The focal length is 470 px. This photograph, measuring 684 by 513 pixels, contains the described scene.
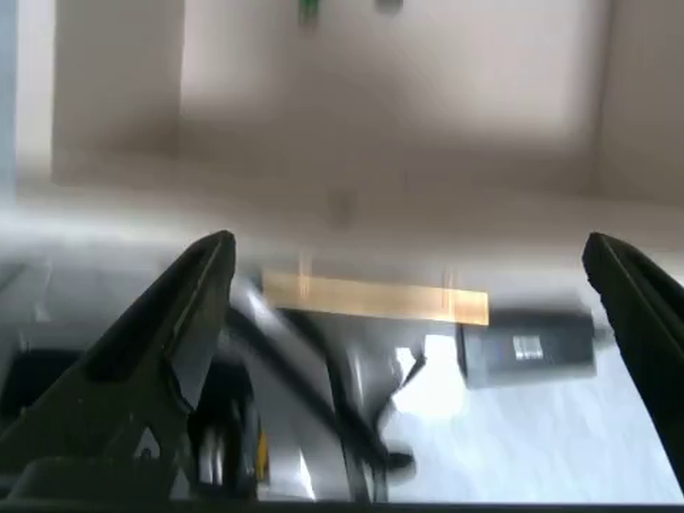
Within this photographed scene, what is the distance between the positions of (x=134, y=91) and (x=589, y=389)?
806 mm

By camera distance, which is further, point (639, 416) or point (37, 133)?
point (639, 416)

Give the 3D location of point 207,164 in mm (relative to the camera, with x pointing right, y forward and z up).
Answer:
(-104, 372, 72)

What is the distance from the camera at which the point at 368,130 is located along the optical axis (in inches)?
14.70

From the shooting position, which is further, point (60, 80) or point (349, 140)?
point (349, 140)

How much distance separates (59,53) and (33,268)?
407 millimetres

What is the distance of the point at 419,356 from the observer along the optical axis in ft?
2.600

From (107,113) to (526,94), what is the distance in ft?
0.978

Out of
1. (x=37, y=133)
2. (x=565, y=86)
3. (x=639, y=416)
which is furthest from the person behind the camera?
(x=639, y=416)

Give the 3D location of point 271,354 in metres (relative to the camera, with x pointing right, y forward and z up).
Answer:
(-0.078, 0.530, -0.109)

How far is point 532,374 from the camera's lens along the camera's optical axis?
745 mm

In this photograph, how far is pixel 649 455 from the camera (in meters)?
0.785

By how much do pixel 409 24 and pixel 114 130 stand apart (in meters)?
0.232

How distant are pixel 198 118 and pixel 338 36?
0.417 ft

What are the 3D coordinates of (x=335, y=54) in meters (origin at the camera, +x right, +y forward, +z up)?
(-0.005, 0.369, 0.160)

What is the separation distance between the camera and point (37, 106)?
0.229 m

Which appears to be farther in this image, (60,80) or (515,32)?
(515,32)

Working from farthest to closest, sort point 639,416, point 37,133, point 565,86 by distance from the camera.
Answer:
point 639,416 > point 565,86 > point 37,133

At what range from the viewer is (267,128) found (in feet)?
1.225

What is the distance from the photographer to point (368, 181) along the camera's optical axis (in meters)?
0.373

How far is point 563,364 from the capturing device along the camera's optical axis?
73.8 cm

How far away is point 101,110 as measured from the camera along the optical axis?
0.883ft

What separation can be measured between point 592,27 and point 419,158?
171 mm
